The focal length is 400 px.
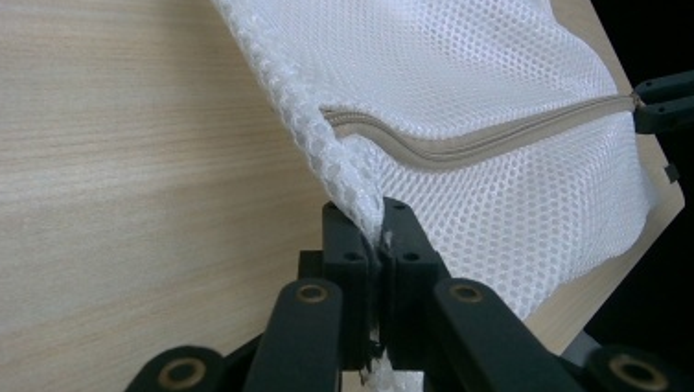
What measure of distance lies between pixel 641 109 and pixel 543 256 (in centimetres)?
14.8

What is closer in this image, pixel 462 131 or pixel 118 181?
pixel 118 181

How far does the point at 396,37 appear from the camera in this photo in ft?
0.724

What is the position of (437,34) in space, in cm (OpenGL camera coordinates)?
(5.1, 9.3, -23.2)

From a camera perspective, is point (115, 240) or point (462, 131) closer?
point (115, 240)

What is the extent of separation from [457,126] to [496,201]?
41 mm

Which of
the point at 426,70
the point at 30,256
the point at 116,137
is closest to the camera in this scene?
the point at 30,256

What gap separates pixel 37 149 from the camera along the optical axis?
0.111 m

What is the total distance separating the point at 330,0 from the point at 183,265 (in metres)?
0.148

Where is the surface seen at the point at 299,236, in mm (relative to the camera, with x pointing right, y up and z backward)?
(-19, -16, -156)

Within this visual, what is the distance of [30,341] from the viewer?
0.098 meters

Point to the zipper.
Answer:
(455,148)

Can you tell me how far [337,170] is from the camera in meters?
0.097

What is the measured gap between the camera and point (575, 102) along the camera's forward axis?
0.241 metres

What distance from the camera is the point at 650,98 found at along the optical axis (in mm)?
262

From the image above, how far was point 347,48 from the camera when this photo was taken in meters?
0.195

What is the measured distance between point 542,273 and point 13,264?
189mm

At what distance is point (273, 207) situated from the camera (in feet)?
0.503
